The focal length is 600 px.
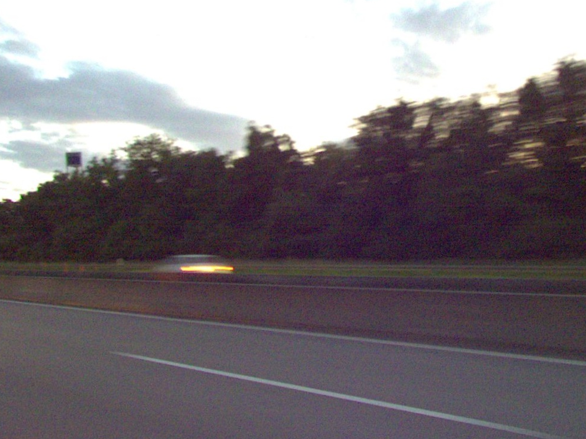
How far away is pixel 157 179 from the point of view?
7502cm

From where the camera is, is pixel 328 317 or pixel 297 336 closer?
pixel 297 336

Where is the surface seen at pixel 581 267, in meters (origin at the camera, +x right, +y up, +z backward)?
(15.10, -2.39, -30.12)

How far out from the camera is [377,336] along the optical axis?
10.8 metres

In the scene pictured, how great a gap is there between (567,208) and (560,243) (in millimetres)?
3148

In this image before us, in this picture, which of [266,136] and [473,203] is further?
[266,136]

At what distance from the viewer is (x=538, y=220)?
35.1 meters

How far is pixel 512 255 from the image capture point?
3457 cm

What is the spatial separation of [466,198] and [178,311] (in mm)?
27308

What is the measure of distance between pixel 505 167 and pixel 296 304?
2999cm

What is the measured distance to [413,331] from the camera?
10.3 m

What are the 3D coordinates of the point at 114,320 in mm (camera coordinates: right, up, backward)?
(-4374, -2444, -15020)

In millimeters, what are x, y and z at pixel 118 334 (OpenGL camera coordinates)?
(-3509, -2253, -12253)

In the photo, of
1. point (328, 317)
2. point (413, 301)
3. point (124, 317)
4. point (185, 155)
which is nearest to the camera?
point (413, 301)

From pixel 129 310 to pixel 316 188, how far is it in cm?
4217

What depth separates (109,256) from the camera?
71.7 metres

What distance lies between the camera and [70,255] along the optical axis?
79649mm

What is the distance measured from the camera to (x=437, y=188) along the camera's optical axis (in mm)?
39287

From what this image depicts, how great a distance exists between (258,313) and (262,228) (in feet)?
145

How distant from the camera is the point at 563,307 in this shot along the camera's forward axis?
28.2ft

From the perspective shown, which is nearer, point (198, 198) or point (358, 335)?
point (358, 335)

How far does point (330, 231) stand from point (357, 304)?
33372 millimetres

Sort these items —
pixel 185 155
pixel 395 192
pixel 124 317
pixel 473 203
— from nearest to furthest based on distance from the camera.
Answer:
1. pixel 124 317
2. pixel 473 203
3. pixel 395 192
4. pixel 185 155
